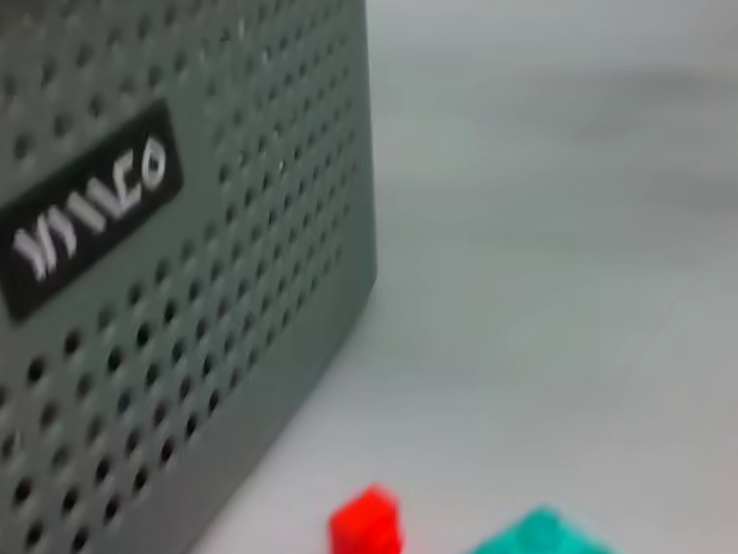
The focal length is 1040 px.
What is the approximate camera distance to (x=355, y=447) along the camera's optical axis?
0.304m

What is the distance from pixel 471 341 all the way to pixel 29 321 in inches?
7.20

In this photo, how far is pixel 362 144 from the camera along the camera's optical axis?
13.25 inches

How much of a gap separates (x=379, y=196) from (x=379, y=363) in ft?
0.445

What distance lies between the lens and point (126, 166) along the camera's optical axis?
0.704ft

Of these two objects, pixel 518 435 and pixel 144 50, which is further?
pixel 518 435

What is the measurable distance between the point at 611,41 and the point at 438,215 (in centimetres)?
26.0

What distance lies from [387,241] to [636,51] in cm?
26.9

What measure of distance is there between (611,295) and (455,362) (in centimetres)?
6.7

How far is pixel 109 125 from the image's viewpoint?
209 mm

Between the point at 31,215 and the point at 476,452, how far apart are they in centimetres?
15.4

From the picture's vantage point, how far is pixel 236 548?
272 millimetres

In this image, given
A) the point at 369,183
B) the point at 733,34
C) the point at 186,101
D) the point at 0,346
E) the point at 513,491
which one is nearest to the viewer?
the point at 0,346

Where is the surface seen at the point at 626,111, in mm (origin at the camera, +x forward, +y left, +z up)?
(526, -130, 84)

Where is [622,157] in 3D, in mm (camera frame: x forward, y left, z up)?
(476, -116, 55)

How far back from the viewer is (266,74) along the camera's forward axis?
0.265m

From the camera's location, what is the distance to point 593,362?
0.333 m

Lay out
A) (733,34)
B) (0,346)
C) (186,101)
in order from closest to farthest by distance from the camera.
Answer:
(0,346)
(186,101)
(733,34)

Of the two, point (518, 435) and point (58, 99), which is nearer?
point (58, 99)

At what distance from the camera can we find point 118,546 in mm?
231

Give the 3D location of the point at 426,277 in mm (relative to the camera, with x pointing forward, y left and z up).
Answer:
(392, -22, 0)

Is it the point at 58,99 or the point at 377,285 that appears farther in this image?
the point at 377,285

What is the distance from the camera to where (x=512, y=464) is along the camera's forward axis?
292 mm
